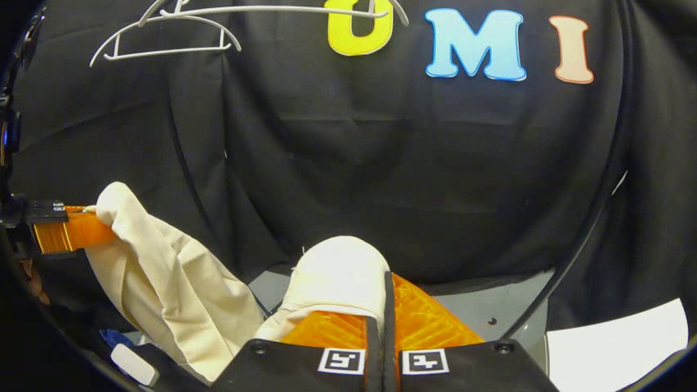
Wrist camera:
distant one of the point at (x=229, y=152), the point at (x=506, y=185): point at (x=229, y=152)
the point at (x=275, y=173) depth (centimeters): 107.6
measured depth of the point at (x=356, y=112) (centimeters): 87.1
